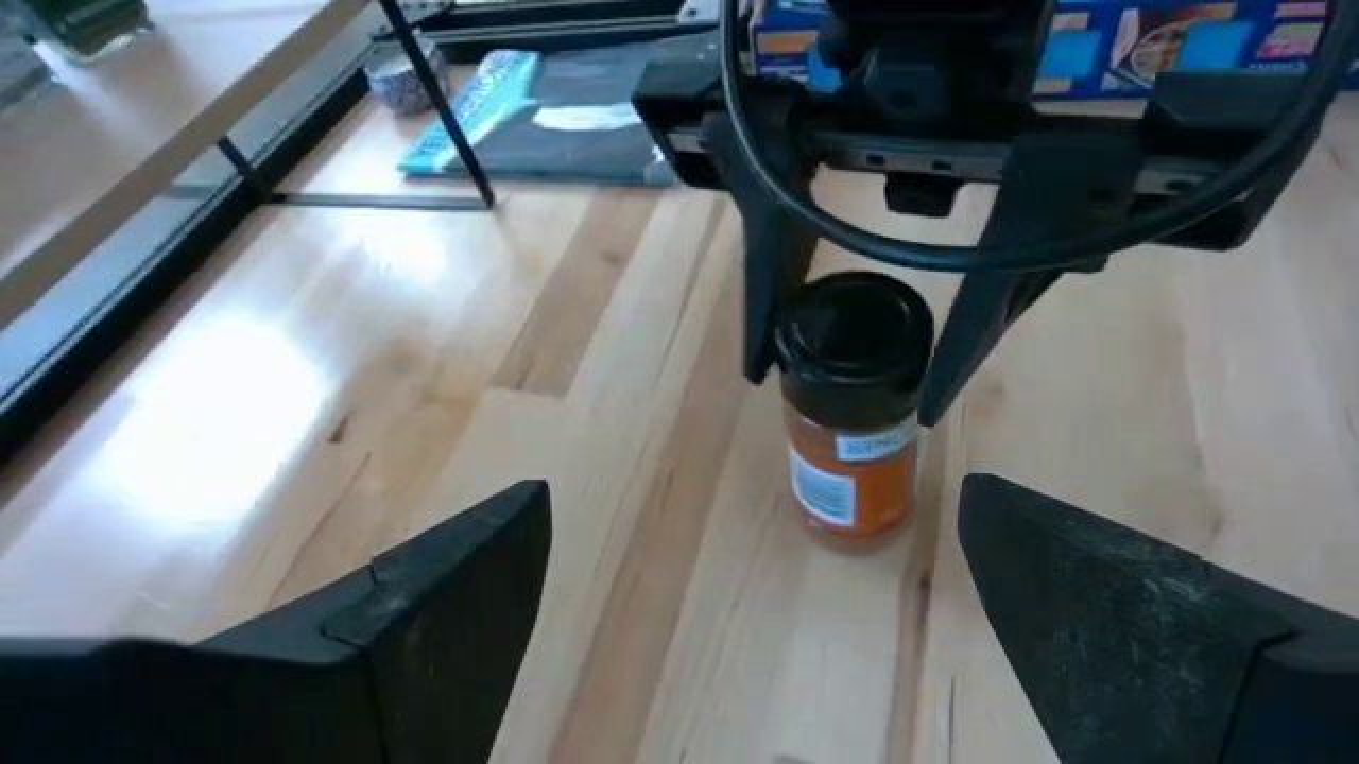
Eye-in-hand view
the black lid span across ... 1.6 inches
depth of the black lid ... 7.6 inches
